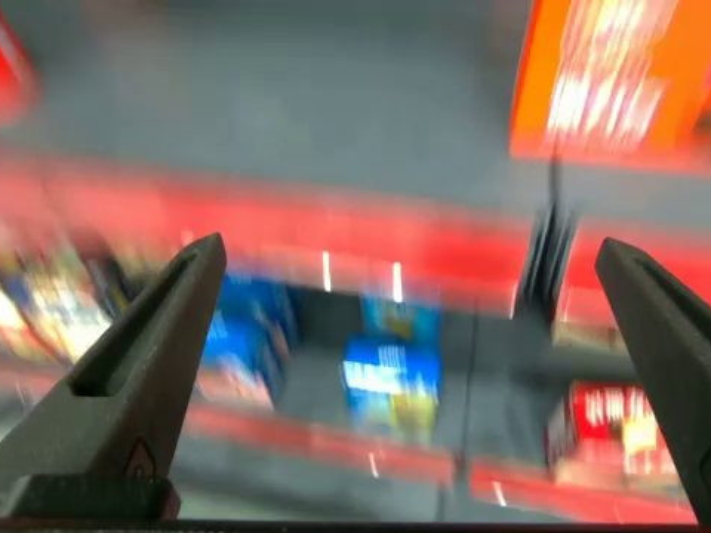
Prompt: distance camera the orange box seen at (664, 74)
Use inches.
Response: 8.2 in.

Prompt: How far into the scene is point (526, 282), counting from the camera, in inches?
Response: 9.3 in.

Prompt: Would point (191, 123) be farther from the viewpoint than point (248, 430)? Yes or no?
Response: No.

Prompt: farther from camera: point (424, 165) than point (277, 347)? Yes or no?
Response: No.

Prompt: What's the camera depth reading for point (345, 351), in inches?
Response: 24.3 in.

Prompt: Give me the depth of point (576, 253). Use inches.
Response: 8.7 in.

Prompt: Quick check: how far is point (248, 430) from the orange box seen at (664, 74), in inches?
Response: 21.4 in.

